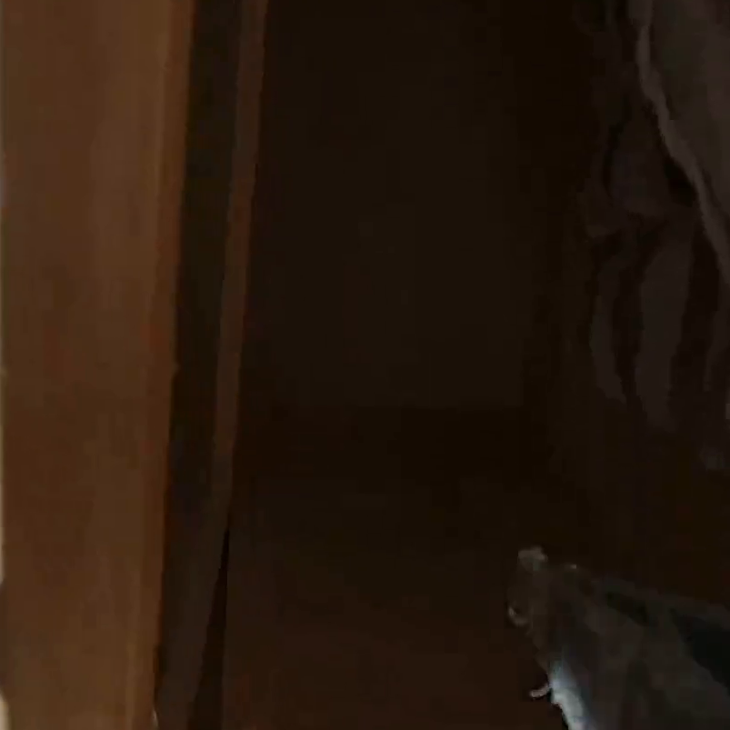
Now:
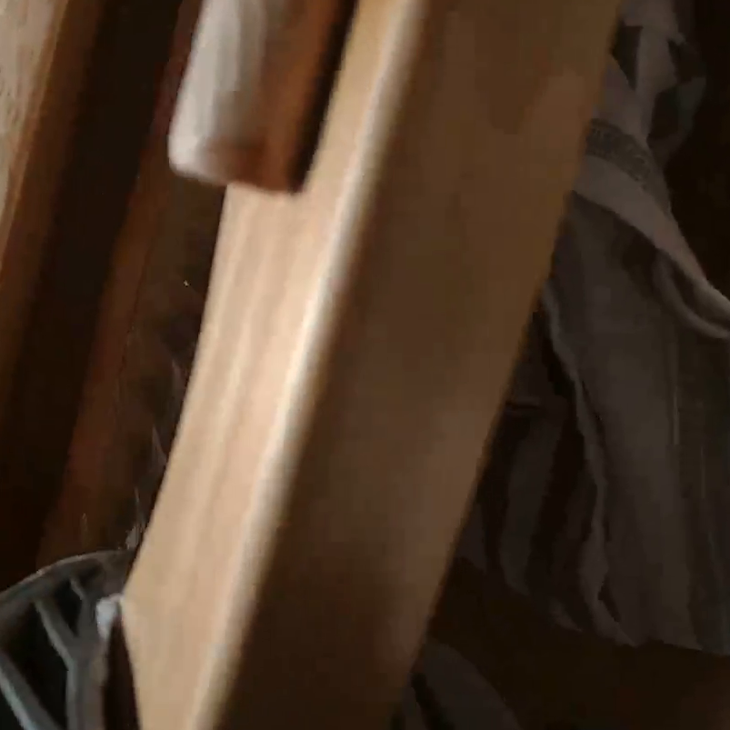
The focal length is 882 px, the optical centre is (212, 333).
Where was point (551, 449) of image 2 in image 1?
[681, 260]
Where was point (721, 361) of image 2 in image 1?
out of view
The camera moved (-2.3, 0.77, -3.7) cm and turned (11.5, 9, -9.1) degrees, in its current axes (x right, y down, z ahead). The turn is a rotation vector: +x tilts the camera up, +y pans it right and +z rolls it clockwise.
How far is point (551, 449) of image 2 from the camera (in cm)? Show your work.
Same point in image 1: (681, 260)
Lens distortion: too large to triangulate
Estimated depth ~ 27.7 cm
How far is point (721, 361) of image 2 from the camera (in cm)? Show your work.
Same point in image 1: out of view, so can't triangulate
Estimated depth ~ 20.7 cm
